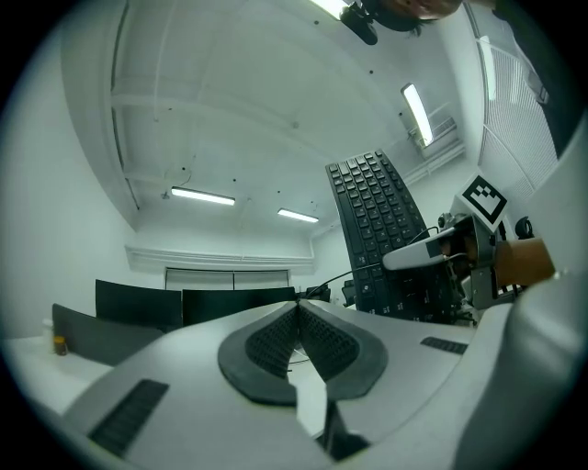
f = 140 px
Operator: What distance is the surface at column 287, row 184 from the camera at? (Unit: feet)
Robot: 10
Operator: Please report the distance between the lens and the surface at column 287, row 146. (Unit: feet)
Robot: 8
Operator: How far away does the surface at column 189, row 155 sit from the point where this was shot? (Unit: feet)
Robot: 7
